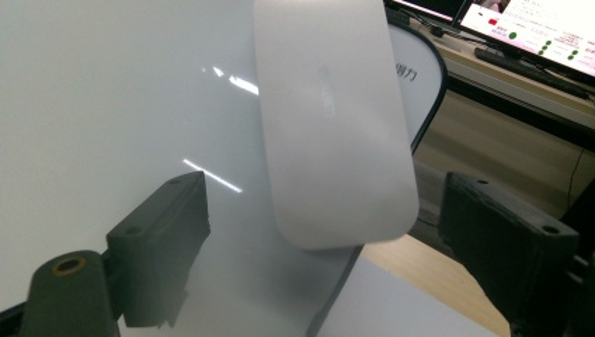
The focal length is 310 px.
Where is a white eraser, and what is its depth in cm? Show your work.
Position in the image: (330, 127)
Endpoints: (263, 128), (402, 110)
Size in pixels = √((402 - 263)² + (128 - 110)²) = 140 px
True size ≈ 6.7 cm
Distance from the camera = focal length · true size / size in pixels = 310 · 6.7 / 140 = 14.8 cm
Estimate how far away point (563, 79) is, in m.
1.272
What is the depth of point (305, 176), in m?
0.147
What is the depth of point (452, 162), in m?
1.416
